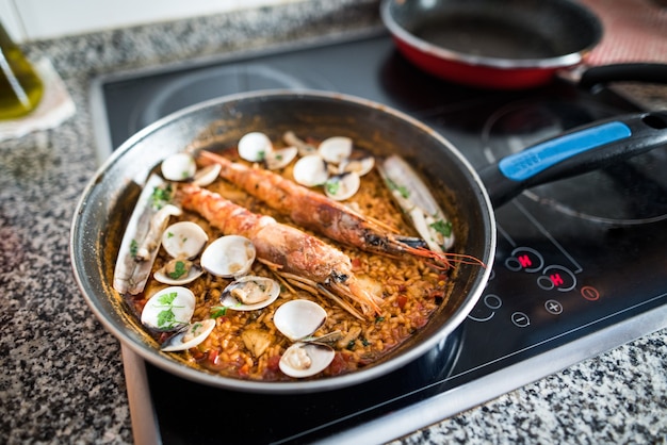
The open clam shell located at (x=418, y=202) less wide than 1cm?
no

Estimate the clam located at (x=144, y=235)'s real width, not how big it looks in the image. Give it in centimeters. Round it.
roughly 2cm

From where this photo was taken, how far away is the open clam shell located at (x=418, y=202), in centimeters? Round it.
roughly 42cm

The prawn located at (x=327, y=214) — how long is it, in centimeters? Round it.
roughly 19cm

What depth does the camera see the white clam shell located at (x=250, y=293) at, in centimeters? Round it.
roughly 37cm

